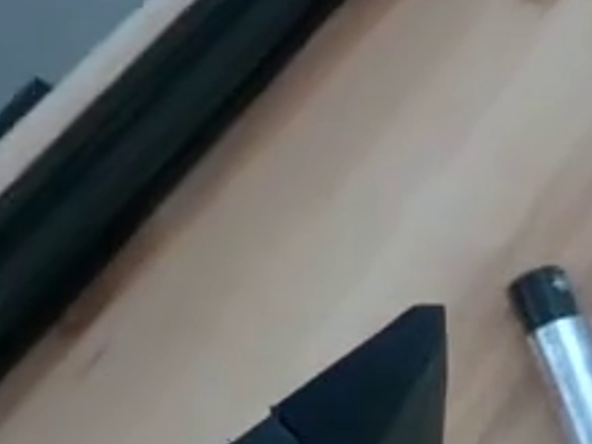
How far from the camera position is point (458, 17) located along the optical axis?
232 mm

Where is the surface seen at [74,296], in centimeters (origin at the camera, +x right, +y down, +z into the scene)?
(-4.9, 1.7, 21.6)

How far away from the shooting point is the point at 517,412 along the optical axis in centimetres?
18.6

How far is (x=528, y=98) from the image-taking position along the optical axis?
8.58 inches

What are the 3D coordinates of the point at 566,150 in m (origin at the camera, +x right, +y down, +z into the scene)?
(0.067, -0.018, 0.210)

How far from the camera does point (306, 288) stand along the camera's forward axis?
0.207 m

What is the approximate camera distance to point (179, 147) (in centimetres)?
22.2

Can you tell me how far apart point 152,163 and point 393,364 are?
0.463 ft

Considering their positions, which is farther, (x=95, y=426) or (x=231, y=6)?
(x=231, y=6)

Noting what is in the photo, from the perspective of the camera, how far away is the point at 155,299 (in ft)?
0.698

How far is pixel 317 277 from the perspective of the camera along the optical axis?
0.682 feet

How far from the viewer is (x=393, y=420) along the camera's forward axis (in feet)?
0.249

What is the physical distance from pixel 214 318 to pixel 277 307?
0.55 inches

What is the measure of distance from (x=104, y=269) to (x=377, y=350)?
136 millimetres

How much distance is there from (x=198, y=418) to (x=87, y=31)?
120.4 cm

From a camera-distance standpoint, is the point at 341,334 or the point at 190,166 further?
the point at 190,166

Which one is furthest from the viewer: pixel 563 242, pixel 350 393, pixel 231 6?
pixel 231 6

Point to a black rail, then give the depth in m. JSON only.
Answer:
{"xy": [166, 169], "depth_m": 0.222}
